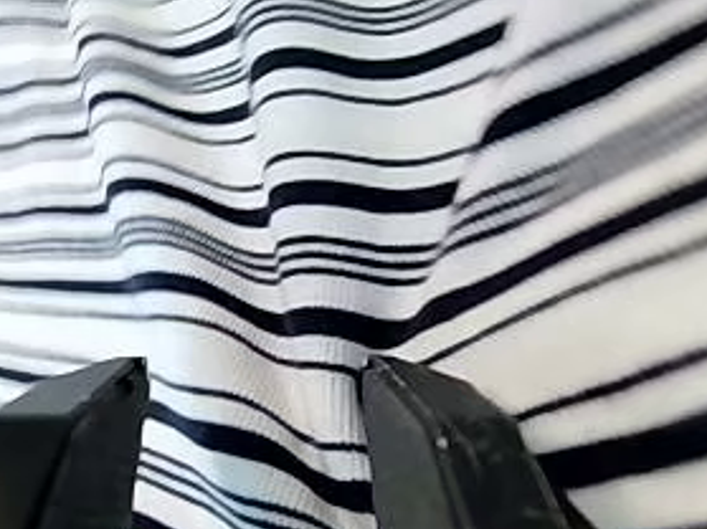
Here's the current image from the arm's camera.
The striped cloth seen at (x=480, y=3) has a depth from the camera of 0.118 m.
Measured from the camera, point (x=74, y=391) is 0.078 m away.
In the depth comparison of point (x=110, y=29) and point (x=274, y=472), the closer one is point (x=274, y=472).
